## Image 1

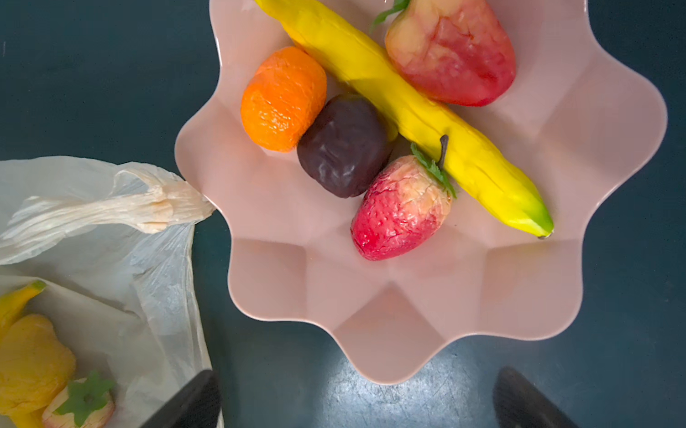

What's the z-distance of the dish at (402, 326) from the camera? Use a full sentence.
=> In camera coordinates, the dish at (402, 326) has a depth of 190 millimetres.
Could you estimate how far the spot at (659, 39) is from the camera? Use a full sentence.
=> The spot at (659, 39) lies at roughly 176 millimetres from the camera.
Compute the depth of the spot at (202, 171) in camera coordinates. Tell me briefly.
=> The spot at (202, 171) is at a depth of 199 millimetres.
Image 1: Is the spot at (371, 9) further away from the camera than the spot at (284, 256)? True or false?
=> False
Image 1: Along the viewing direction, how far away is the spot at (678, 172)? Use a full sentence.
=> The spot at (678, 172) has a depth from the camera of 180 millimetres.
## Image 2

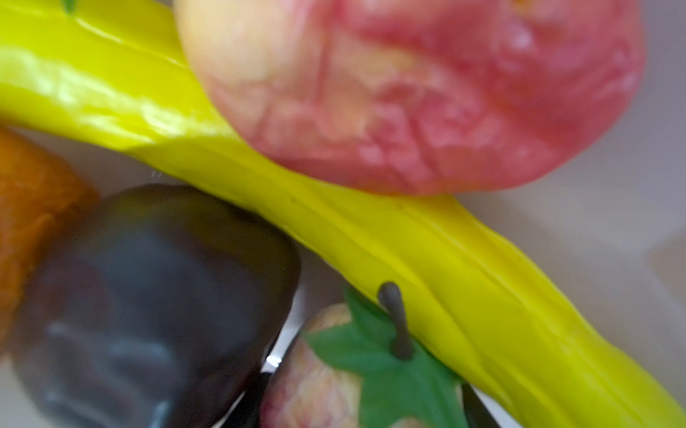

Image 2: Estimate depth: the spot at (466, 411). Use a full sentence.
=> The camera is separated from the spot at (466, 411) by 74 millimetres.
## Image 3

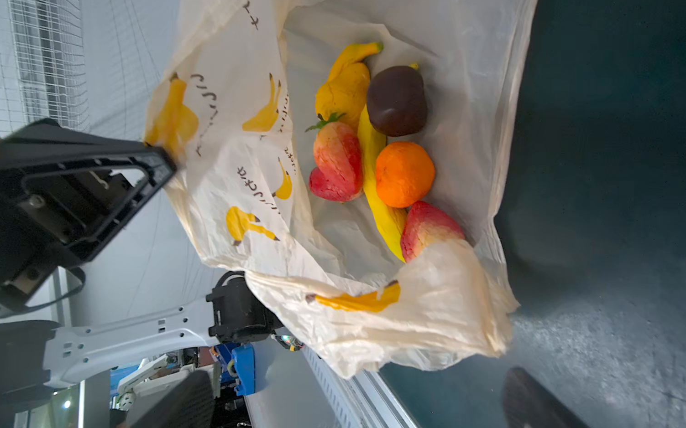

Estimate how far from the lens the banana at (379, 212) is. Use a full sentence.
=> Seen from the camera, the banana at (379, 212) lies at a depth of 300 millimetres.
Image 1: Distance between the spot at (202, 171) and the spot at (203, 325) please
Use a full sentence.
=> Between the spot at (202, 171) and the spot at (203, 325), the distance is 159 millimetres.
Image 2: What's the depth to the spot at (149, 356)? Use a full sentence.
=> The distance between the camera and the spot at (149, 356) comes out to 57 millimetres.
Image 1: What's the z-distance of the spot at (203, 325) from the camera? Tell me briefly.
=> The depth of the spot at (203, 325) is 291 millimetres.
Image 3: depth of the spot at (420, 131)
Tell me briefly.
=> The depth of the spot at (420, 131) is 289 millimetres.
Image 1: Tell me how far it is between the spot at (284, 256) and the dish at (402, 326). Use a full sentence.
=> Measured point to point, the spot at (284, 256) and the dish at (402, 326) are 91 millimetres apart.
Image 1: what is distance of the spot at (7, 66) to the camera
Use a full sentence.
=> From the look of it, the spot at (7, 66) is 322 millimetres from the camera.
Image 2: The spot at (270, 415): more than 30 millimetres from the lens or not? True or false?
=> True
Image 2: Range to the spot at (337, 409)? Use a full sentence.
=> The z-distance from the camera to the spot at (337, 409) is 62 millimetres.
